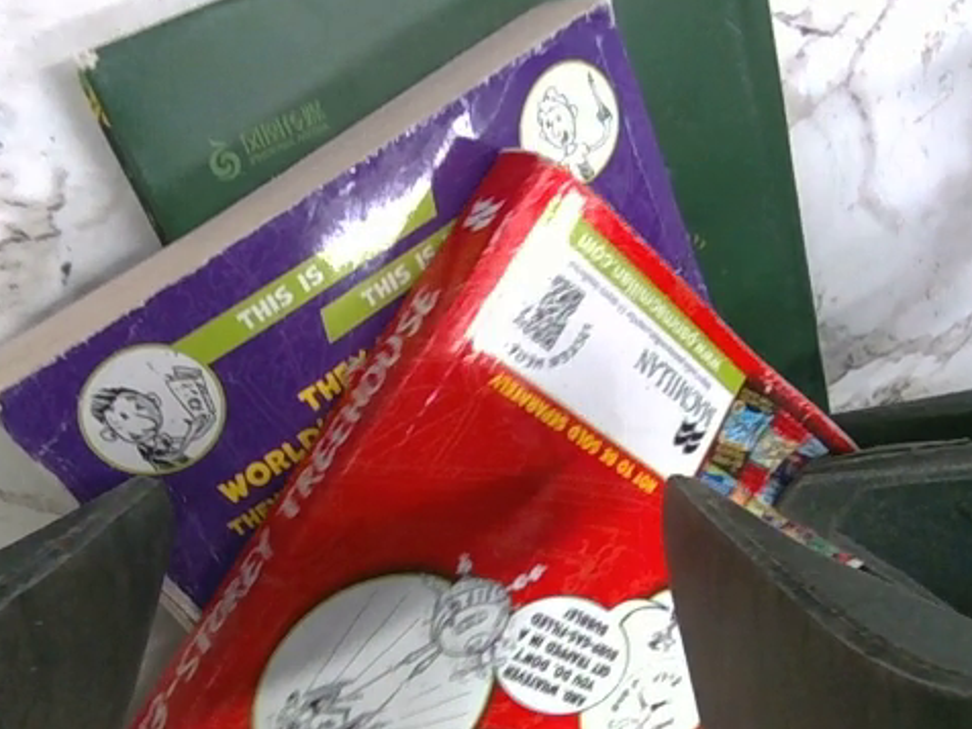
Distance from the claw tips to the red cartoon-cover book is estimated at 4.5 centimeters.
